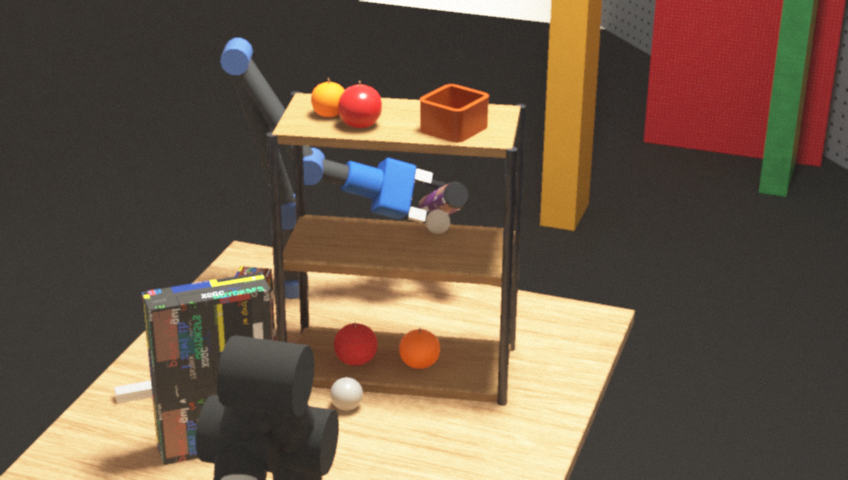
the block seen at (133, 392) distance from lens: 8 feet
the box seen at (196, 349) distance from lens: 7 feet
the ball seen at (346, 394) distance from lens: 8 feet
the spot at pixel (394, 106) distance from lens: 8 feet
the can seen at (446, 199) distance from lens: 9 feet
